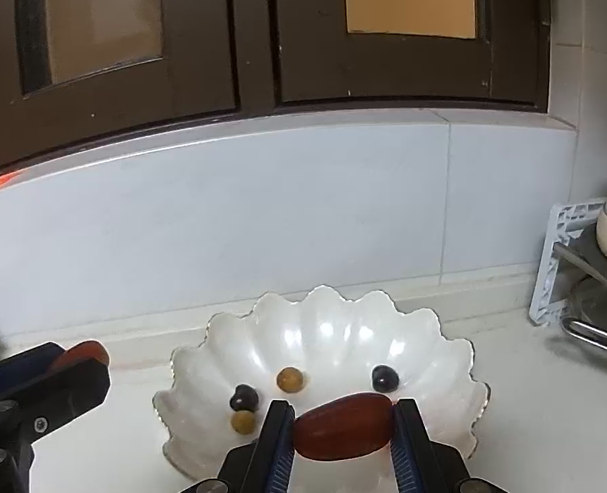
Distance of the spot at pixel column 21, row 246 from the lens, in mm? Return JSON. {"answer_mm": 407}
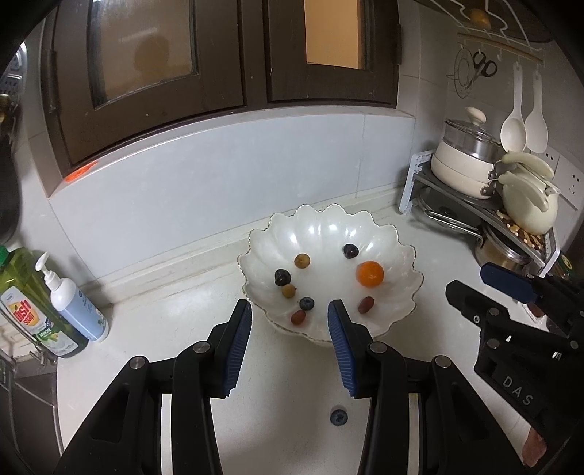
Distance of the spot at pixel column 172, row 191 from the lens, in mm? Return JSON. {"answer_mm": 310}
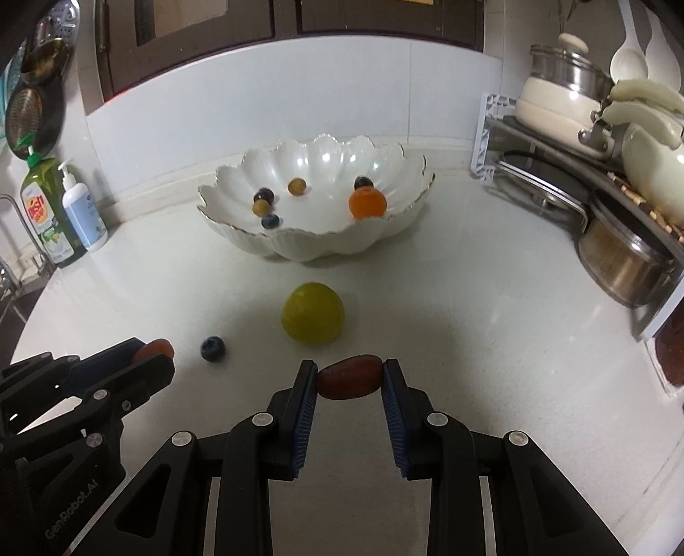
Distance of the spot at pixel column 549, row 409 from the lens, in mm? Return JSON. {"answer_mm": 156}
